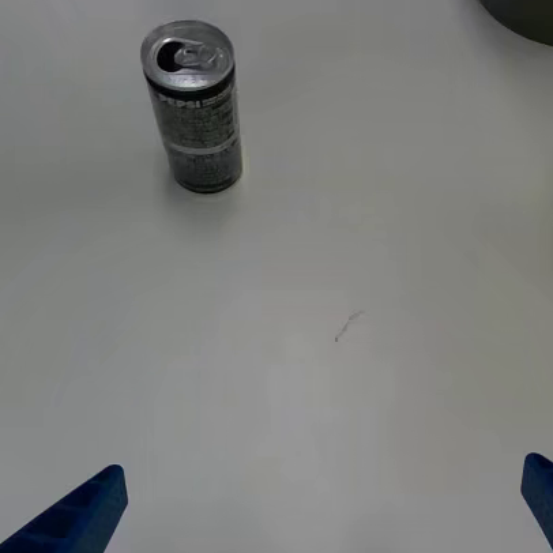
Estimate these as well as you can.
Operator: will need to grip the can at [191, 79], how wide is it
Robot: About 4.9 cm.
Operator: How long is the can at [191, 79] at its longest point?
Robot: About 10.8 cm.
